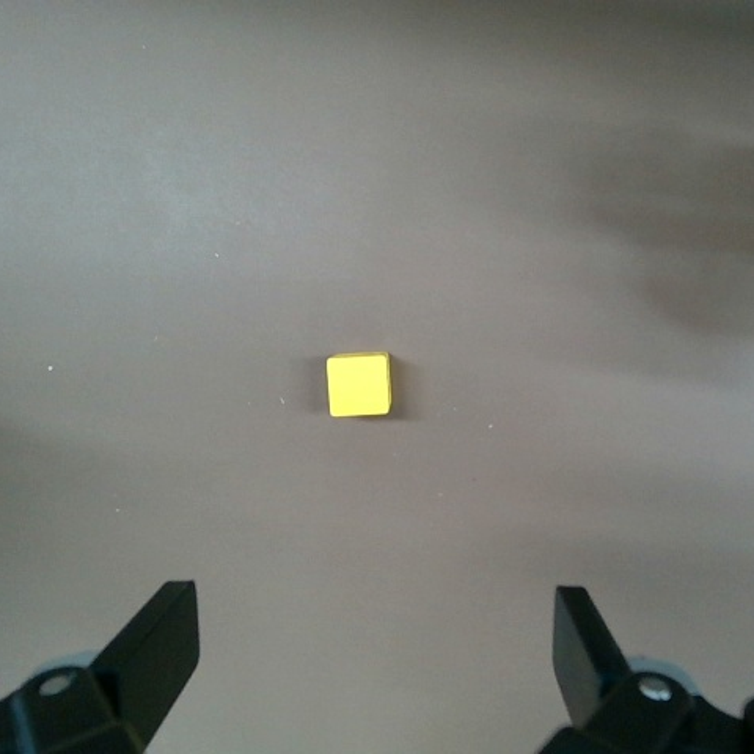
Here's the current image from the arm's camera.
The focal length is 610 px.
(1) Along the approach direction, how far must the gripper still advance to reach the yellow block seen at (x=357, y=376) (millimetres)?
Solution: 346 millimetres
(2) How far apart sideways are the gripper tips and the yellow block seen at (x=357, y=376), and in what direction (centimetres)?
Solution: left by 3.9 centimetres
